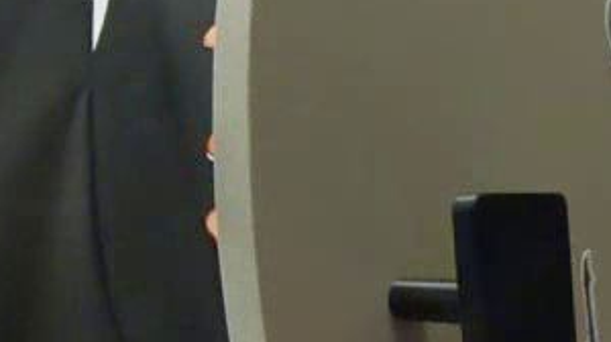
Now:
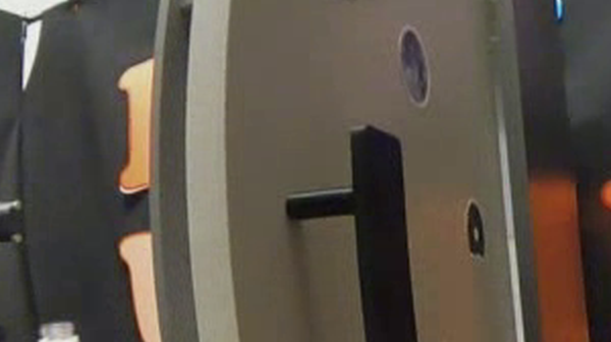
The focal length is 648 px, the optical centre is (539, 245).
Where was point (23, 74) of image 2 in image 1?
[92, 34]
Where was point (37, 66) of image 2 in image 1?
[108, 25]
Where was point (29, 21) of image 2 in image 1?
out of view
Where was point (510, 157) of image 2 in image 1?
out of view
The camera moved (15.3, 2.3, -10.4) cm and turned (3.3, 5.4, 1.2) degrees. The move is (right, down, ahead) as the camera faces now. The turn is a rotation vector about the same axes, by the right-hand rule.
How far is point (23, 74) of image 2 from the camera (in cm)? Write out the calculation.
Match in image 1: (92, 34)
Lens distortion: too large to triangulate
Depth by eye ≈ 127.7 cm
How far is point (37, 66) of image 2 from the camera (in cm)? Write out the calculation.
Match in image 1: (108, 25)
Lens distortion: too large to triangulate
Depth by eye ≈ 127.2 cm
